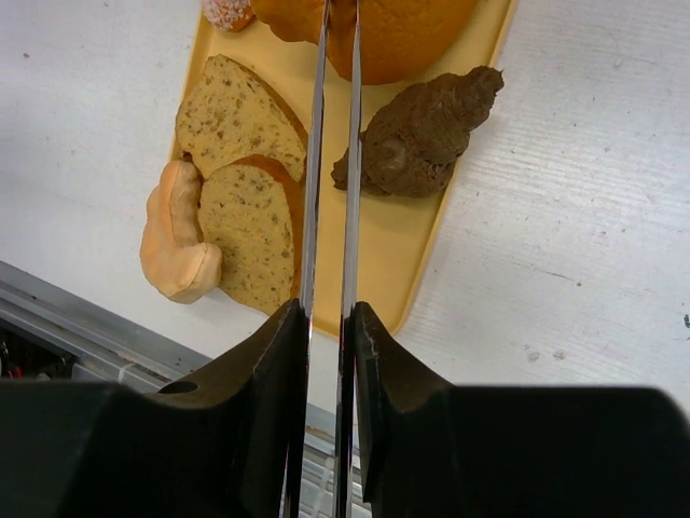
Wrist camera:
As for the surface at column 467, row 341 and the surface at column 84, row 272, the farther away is the surface at column 84, row 272.
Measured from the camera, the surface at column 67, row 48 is 15.0 inches away.
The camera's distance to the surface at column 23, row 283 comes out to 17.6 inches.
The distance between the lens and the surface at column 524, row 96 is 10.4 inches.
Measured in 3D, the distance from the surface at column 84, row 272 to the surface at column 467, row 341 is 14.0 inches.
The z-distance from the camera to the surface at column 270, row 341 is 4.2 inches.
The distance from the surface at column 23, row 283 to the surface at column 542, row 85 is 20.6 inches.
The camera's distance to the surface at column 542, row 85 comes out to 10.3 inches.
